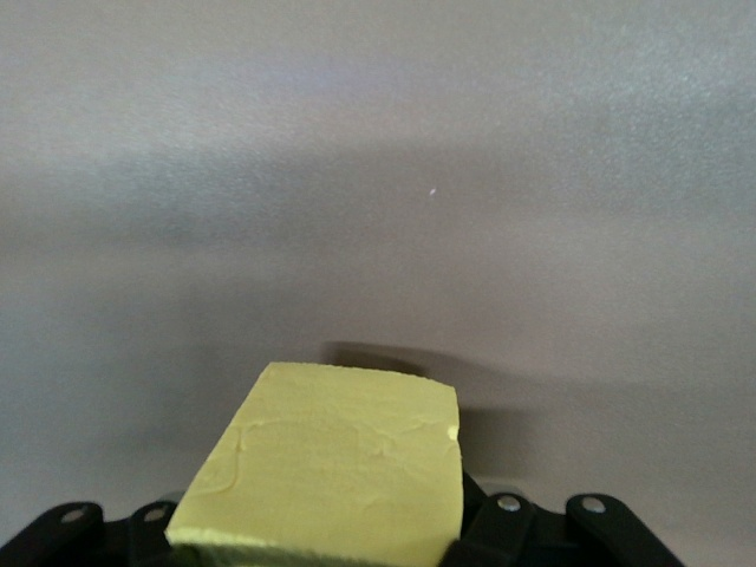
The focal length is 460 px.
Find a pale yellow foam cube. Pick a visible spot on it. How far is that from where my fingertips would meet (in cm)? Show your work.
Where the fingertips would meet: pixel (350, 451), depth ~ 16.4 cm
Pale yellow foam cube: pixel (334, 466), depth ~ 10.8 cm
Ahead = object depth - fingertip depth = 10.8 - 16.4 = -5.6 cm
Right of the fingertips ~ 0.0 cm
Down from the fingertips ~ -1.7 cm
Total distance = sqrt(ahead**2 + right**2 + down**2) = sqrt((-5.6)**2 + 0.0**2 + (-1.7)**2) = 5.9 cm
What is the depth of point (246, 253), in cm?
16.0
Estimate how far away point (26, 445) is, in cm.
20.9
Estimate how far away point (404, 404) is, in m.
0.13
